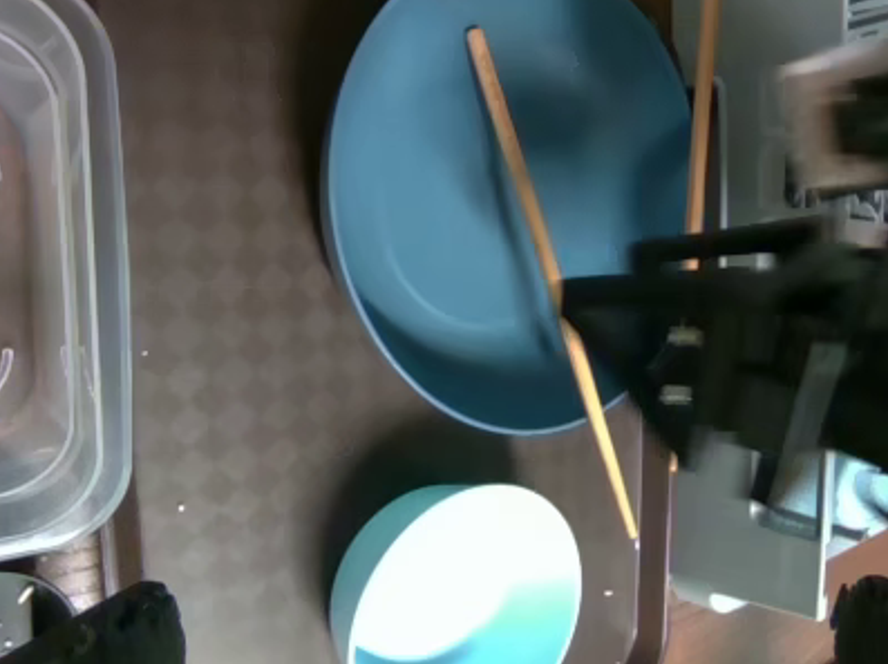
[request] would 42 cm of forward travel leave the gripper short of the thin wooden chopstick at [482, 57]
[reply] nope
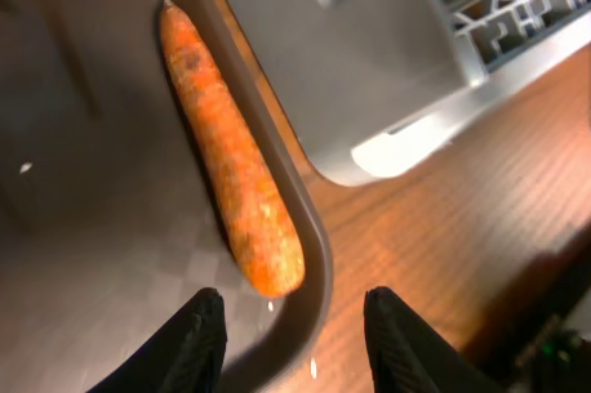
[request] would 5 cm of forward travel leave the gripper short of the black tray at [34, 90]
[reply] yep
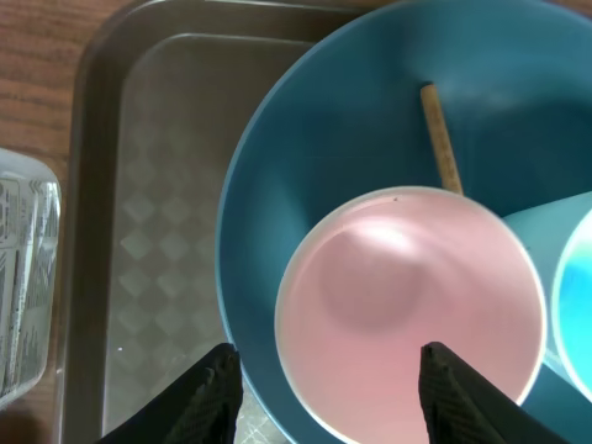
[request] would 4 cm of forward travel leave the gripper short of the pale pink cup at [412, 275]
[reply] yep
